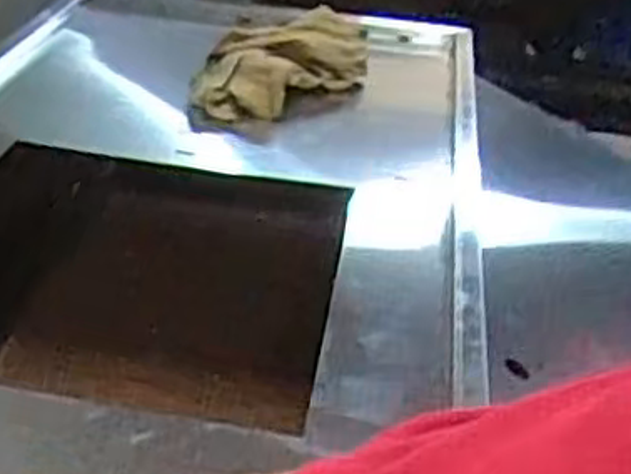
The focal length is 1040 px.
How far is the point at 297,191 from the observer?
0.845m

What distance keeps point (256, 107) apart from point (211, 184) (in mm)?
112

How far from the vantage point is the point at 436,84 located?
1132 millimetres

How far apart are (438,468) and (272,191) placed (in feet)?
1.947

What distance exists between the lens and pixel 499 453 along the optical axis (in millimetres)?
263

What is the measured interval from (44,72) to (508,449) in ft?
2.741

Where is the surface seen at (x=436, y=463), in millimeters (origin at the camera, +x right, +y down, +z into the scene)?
(30, 56, 264)

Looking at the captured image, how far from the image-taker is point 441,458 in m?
0.266

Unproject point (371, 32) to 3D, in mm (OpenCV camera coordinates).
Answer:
(60, -222, 1134)

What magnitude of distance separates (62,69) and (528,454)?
33.53 inches

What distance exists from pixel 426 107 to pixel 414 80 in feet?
0.150

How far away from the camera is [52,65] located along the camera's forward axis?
1004 millimetres

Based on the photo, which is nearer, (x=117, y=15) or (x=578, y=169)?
(x=117, y=15)

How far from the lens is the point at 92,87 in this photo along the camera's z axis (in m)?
1.083

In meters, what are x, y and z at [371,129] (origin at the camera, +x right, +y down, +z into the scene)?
(0.059, -0.115, 1.122)

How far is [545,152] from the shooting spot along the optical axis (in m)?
1.625

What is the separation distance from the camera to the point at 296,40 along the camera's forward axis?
99.9 centimetres

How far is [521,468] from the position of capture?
0.848 feet

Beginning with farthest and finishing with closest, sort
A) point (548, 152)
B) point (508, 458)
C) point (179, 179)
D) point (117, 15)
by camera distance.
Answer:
point (548, 152), point (117, 15), point (179, 179), point (508, 458)

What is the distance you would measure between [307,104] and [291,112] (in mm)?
20

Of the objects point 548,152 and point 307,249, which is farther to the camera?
point 548,152

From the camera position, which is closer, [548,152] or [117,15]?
[117,15]

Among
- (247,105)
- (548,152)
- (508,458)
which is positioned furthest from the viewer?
(548,152)
